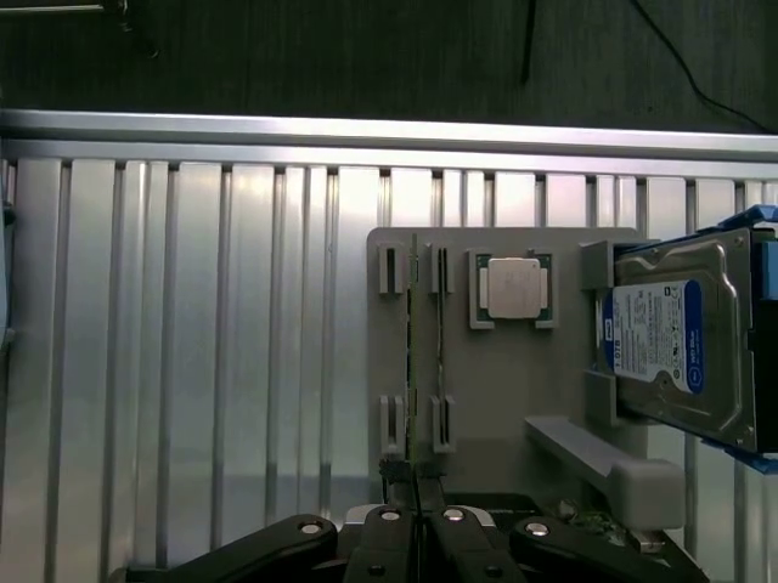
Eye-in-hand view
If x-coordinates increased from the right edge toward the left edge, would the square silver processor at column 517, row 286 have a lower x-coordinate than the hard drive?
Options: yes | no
no
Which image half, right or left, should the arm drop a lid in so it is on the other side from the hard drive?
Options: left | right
left
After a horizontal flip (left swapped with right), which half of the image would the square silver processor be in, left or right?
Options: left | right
left
